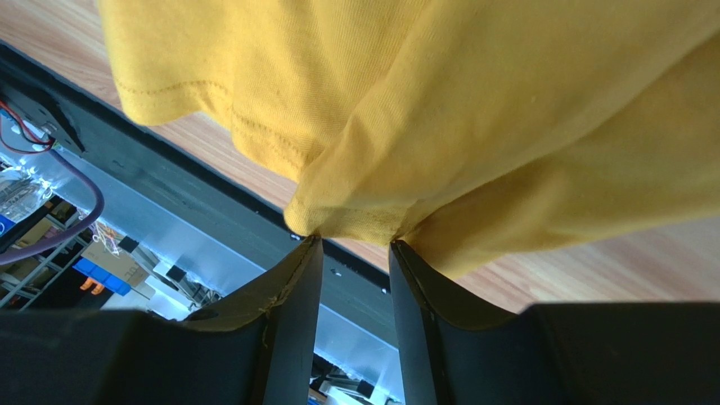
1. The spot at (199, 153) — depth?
8.6 inches
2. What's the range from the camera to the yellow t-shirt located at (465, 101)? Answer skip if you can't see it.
3.2 inches
